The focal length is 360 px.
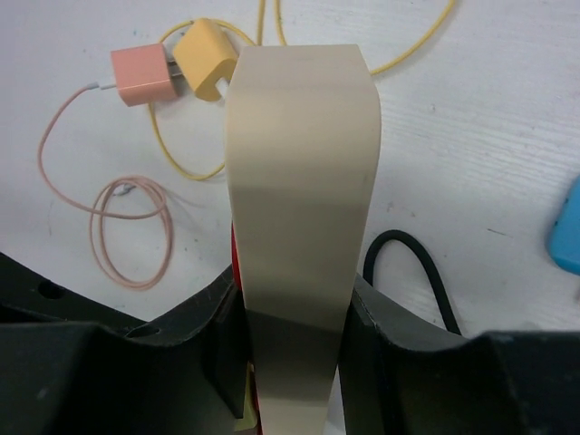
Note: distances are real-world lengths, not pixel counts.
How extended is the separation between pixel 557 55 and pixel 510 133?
44 mm

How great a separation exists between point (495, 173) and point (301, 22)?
0.546 feet

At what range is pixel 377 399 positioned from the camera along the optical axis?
0.066 m

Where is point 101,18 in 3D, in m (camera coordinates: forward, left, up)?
(0.350, 0.194, 0.203)

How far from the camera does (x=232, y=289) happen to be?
0.106m

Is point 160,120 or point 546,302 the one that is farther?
point 160,120

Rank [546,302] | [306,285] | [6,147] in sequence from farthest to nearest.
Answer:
[6,147]
[546,302]
[306,285]

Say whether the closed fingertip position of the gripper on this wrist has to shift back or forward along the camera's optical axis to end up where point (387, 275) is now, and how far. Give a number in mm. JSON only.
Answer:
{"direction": "forward", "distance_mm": 87}

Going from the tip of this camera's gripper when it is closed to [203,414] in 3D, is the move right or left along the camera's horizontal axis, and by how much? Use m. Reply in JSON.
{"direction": "left", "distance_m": 0.017}

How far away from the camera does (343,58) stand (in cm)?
8.6

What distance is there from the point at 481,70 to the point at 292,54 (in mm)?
162

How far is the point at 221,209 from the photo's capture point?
29.7cm

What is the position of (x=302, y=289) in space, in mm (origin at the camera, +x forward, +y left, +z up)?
(98, -1, -18)

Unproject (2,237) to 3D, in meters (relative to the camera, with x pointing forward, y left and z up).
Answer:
(0.473, 0.396, -0.020)

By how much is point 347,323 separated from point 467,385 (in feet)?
0.213

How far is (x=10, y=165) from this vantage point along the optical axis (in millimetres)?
449

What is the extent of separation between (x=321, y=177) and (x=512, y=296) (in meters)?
0.181

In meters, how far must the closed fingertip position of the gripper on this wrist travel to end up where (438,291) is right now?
0.114

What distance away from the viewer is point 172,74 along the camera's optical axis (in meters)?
0.297

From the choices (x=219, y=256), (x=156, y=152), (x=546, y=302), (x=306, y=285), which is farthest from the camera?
(x=156, y=152)

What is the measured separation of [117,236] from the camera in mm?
362

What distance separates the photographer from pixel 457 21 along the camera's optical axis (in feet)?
0.676

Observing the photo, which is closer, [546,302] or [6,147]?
[546,302]

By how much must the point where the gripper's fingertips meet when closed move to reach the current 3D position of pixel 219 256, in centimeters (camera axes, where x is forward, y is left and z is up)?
(15.2, 6.4, -1.0)

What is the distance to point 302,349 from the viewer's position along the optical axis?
0.116 metres

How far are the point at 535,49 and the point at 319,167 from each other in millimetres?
187

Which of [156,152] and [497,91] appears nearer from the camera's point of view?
[497,91]
